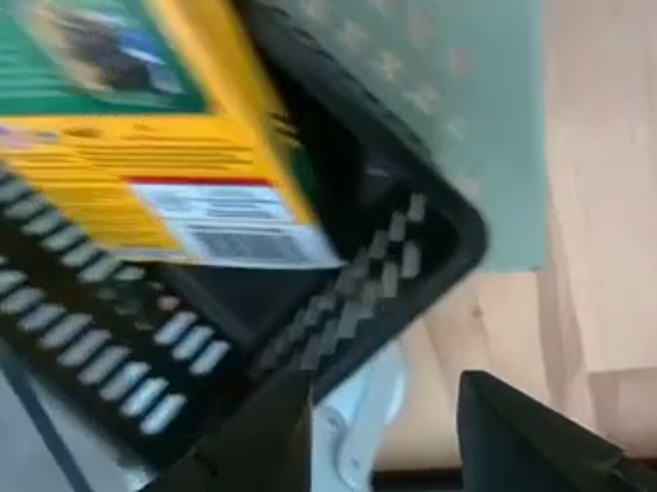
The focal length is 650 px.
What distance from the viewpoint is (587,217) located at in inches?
12.28

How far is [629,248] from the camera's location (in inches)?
12.24

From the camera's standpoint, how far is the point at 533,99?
15.3 cm

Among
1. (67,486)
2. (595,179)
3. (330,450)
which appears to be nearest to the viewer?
(330,450)

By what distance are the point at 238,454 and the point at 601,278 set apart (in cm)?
28.8

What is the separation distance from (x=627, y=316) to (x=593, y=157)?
8.4 cm

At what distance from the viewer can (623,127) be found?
292mm

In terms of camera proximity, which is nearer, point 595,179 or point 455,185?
point 455,185

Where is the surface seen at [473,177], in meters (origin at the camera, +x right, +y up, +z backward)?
(0.036, 0.017, -0.164)

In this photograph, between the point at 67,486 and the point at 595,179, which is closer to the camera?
the point at 595,179

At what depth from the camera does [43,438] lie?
5.970 ft

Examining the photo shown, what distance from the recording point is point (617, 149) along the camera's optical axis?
296 millimetres

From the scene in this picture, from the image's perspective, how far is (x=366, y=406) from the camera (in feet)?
0.971

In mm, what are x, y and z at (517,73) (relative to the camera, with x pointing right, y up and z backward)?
(43, 39, -152)

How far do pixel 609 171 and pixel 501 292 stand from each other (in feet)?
0.261

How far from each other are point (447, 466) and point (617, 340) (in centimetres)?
13.1

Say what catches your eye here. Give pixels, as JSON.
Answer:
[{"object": "yellow card box", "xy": [77, 83]}]

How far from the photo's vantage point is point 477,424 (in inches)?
3.63
